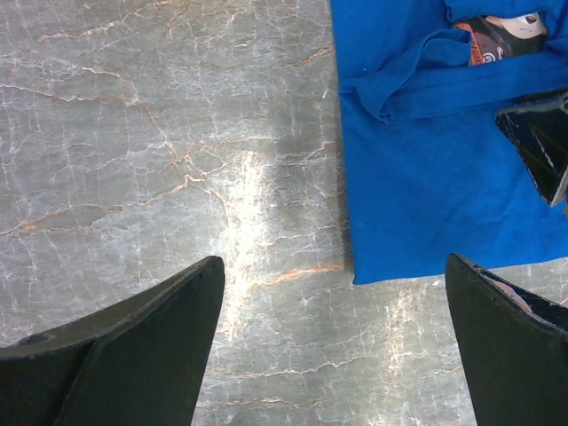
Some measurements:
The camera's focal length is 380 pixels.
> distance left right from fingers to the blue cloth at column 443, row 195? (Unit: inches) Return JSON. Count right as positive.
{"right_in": 3.3}
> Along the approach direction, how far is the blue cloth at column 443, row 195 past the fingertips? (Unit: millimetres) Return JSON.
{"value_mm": 117}
